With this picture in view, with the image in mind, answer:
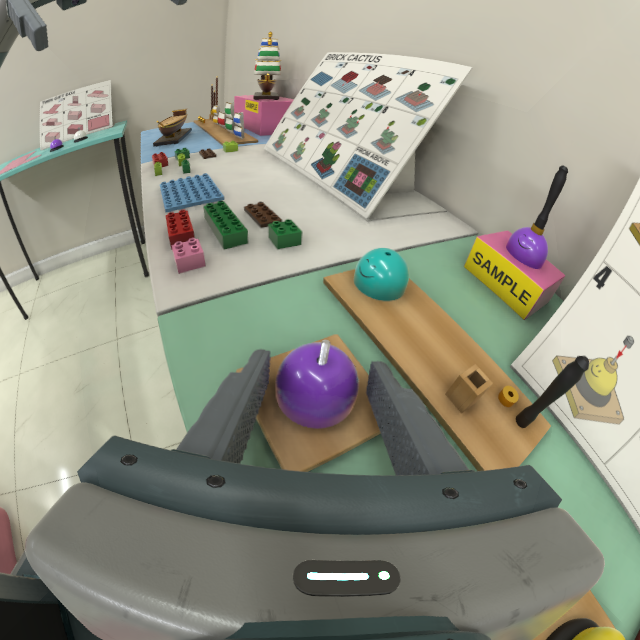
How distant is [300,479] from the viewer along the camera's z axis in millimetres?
69

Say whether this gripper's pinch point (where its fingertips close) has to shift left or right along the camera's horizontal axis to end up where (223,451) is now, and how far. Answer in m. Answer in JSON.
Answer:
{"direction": "left", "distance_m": 0.031}

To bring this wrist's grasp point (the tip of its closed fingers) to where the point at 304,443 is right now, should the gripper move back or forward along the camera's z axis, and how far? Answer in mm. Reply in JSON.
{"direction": "back", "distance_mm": 19}

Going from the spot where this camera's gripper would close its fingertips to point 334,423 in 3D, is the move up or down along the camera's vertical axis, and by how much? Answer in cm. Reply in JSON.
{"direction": "down", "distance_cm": 3.2}

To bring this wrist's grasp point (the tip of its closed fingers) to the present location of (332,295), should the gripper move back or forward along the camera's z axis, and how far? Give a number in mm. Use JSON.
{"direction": "forward", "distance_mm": 100}

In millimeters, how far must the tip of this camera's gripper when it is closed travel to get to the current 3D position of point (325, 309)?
96

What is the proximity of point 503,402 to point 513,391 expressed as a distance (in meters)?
0.014

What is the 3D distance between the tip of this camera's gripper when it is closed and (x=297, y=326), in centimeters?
7.5

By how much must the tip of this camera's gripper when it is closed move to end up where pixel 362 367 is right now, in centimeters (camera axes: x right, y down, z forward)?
(3.3, 0.1, 2.9)

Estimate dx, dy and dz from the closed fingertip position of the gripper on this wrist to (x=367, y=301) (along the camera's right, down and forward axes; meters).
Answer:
(0.046, -0.053, 0.087)

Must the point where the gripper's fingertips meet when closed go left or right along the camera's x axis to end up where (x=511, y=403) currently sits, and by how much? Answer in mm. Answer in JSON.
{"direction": "right", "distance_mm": 159}

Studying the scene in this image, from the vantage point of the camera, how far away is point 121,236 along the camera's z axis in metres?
1.685

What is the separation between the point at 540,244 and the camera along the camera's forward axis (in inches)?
11.51

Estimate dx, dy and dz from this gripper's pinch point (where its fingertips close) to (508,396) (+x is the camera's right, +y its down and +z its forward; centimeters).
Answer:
(15.7, 2.8, 1.1)

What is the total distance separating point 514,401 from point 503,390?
0.014 metres

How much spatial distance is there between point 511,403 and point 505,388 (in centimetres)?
1.4

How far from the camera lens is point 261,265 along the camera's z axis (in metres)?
0.329

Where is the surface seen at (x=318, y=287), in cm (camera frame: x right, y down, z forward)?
(-0.2, -3.3, 31.2)

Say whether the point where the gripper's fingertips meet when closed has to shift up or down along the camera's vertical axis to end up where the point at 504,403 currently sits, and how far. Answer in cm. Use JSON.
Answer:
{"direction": "down", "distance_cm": 3.4}

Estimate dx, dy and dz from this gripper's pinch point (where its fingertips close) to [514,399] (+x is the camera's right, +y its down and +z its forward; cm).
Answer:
(16.3, 3.1, 1.0)
